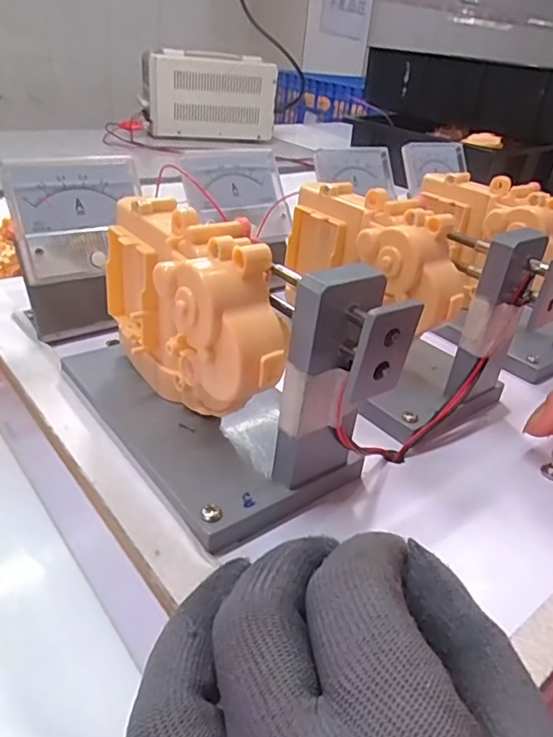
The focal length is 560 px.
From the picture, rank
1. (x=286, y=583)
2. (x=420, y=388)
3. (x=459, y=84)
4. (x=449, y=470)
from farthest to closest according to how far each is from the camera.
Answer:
1. (x=459, y=84)
2. (x=420, y=388)
3. (x=449, y=470)
4. (x=286, y=583)

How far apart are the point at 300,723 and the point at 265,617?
0.021 metres

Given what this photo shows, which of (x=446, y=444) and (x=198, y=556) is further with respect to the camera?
(x=446, y=444)

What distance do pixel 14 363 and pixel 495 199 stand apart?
0.260m

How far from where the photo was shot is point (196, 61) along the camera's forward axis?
3.671 ft

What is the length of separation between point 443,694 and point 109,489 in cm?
12.6

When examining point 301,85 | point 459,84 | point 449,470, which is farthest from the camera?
point 301,85

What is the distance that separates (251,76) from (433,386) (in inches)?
42.07

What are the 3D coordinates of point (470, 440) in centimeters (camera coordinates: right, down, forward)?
(8.4, 3.1, 24.0)

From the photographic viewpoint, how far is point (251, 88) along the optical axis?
1.144 m

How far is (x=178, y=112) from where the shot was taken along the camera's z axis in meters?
1.117

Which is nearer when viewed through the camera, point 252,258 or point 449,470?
point 252,258

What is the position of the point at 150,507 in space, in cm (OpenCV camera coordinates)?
(-4.2, 4.7, 18.7)

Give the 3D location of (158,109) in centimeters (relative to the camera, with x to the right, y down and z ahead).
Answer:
(-23.4, -51.5, 110.8)

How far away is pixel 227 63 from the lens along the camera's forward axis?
3.715 feet

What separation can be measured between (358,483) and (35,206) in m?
0.194

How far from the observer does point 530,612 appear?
0.168 m

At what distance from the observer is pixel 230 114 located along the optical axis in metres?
1.157

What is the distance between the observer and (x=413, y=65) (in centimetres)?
98.7

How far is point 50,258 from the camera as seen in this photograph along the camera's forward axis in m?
0.264

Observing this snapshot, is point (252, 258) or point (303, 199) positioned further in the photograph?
point (303, 199)

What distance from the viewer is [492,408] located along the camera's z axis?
0.863 feet

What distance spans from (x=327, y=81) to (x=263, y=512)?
1956 millimetres
